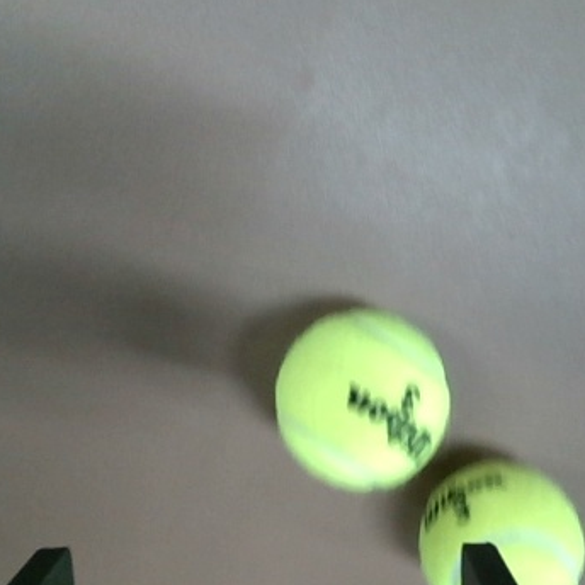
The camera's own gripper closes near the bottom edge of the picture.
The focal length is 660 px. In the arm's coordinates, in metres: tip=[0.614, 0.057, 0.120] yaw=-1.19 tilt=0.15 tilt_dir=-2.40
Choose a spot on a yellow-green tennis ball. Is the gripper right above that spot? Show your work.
Yellow-green tennis ball: pixel (363, 402)
Spot straight below the gripper: (268, 383)
Gap right in the picture ≈ 0.033 m
Gap up in the picture ≈ 0.013 m, after correcting for the viewing angle (in raw pixels, the point is below the landing spot)
Picture right, in the arm's axes = (cos(yaw), sin(yaw)) = (cos(-1.19), sin(-1.19)) = (0.372, -0.928)
Picture up, in the arm's axes = (-sin(yaw), cos(yaw)) = (0.928, 0.372)
Move = gap right * picture right + gap up * picture up = 0.033 * (0.372, -0.928) + 0.013 * (0.928, 0.372) = (0.024, -0.026) m
New position = tip + move = (0.614, 0.057) + (0.024, -0.026) = (0.638, 0.031) m
Length of the move = sqrt(0.024^2 + (-0.026)^2) = 0.035 m
Lined up (within 0.02 m)? 0.035 >= 0.02, so no
